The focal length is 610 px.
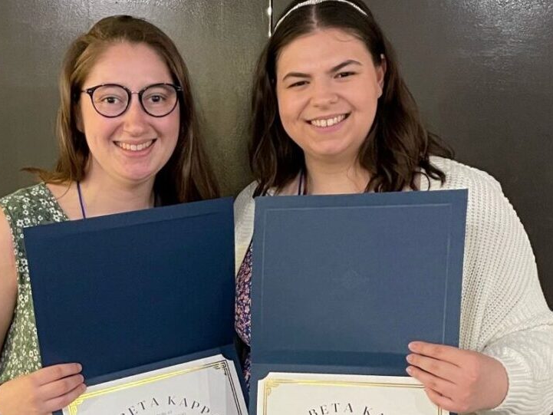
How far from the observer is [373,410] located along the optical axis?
0.93 m

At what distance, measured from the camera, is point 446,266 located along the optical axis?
37.1 inches

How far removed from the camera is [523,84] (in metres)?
1.64

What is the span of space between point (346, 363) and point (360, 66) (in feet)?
1.97

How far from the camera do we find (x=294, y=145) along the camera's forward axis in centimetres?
145

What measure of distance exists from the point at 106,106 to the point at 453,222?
0.68m

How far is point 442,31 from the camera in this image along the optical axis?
5.32 ft

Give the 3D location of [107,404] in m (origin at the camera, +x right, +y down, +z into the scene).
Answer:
(-0.27, 0.31, 0.96)

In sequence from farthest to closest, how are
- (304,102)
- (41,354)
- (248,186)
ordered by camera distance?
1. (248,186)
2. (304,102)
3. (41,354)

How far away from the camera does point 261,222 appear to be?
3.23 ft

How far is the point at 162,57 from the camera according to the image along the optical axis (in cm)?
123

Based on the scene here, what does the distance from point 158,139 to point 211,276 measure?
1.07 ft

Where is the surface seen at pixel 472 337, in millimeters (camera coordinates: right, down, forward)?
(364, 242, 1154)

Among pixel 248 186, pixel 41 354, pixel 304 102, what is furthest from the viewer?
pixel 248 186

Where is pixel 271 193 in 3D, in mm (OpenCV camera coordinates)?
(-13, -32, 1420)

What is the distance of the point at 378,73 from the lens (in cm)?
130

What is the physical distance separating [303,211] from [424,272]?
21 cm

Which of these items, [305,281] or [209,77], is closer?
[305,281]

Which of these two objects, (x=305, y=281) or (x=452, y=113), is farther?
(x=452, y=113)

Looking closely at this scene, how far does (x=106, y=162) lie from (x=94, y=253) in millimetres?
307

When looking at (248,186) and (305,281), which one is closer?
(305,281)

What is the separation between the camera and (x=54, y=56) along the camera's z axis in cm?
160

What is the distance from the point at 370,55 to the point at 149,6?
67 cm
